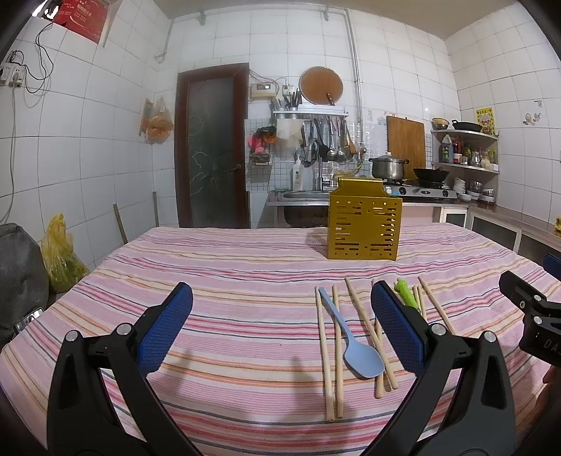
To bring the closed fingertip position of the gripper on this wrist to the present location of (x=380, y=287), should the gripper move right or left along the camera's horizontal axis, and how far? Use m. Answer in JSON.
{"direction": "right", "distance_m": 0.049}

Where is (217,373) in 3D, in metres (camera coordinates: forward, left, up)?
(0.164, 0.060, -0.143)

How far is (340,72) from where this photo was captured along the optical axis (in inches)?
59.07

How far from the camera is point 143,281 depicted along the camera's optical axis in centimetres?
31.3

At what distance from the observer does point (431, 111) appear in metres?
1.566

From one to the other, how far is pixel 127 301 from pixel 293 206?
1004 millimetres

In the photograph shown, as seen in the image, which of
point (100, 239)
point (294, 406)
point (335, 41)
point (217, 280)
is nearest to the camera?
point (294, 406)

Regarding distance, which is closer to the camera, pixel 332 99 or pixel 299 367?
pixel 299 367

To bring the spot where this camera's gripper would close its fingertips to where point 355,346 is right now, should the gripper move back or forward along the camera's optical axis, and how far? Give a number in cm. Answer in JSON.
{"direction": "forward", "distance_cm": 6.5}

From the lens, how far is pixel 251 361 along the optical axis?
0.183 metres

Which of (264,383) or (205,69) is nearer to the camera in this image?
(264,383)

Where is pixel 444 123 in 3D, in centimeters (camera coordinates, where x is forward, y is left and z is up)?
(145.6, -155.6, 95.6)

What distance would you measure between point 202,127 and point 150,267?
5.275ft

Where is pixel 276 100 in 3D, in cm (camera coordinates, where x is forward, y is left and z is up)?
(152.6, 2.9, 97.5)

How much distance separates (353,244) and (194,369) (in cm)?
36.2

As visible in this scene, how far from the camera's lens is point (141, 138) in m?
1.453

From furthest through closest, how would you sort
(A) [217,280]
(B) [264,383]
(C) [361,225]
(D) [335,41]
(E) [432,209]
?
1. (D) [335,41]
2. (E) [432,209]
3. (C) [361,225]
4. (A) [217,280]
5. (B) [264,383]

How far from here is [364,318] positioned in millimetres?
240

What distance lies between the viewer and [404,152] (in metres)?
1.646

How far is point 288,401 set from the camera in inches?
5.41

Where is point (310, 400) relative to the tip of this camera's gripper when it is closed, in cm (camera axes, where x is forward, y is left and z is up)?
(0.7, -2.6, -11.5)

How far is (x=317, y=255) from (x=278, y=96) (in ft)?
5.073

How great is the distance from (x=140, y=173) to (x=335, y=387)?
1.904 meters

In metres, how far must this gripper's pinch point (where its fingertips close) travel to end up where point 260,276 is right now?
0.241

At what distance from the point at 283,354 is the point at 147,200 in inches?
74.11

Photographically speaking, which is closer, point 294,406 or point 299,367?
point 294,406

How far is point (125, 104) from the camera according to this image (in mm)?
1146
